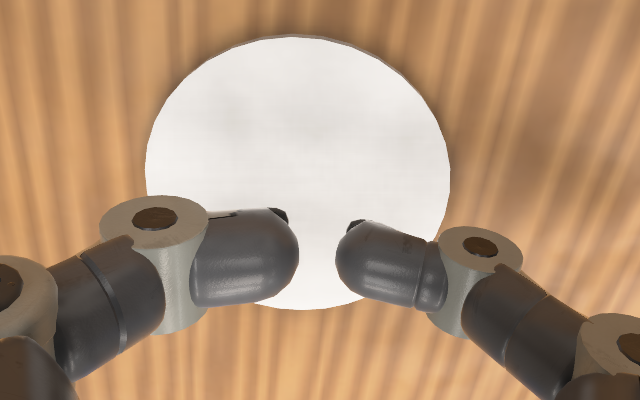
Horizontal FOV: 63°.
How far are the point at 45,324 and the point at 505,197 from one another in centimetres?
15.0

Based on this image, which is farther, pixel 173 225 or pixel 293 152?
pixel 293 152

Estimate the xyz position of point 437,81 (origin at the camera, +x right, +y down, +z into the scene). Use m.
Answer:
(0.038, -0.038, 0.167)

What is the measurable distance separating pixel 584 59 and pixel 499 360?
10.1 centimetres

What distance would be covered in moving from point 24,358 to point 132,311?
27mm

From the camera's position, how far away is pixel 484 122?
0.173 meters

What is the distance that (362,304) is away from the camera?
0.212m

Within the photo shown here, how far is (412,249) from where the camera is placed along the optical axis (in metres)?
0.131

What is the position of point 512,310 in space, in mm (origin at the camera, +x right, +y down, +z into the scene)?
(42, 24, 115)

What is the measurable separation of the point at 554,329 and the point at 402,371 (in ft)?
0.432

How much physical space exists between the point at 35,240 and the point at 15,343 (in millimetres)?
127

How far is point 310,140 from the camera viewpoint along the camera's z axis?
17.0 cm

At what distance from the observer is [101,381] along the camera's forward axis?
23.6 centimetres

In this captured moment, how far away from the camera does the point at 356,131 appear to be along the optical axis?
0.168 m

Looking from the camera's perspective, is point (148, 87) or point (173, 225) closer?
point (173, 225)

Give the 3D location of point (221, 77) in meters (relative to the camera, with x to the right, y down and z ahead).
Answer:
(-0.031, -0.038, 0.161)

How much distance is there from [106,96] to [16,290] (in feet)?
0.304

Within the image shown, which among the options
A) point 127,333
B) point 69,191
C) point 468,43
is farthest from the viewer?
point 69,191

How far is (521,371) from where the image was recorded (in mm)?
113

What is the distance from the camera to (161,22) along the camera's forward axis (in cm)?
16.0

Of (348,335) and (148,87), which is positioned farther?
(348,335)

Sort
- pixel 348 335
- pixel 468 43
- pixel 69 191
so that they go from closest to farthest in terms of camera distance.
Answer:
pixel 468 43, pixel 69 191, pixel 348 335

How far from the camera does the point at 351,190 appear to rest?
0.179 metres
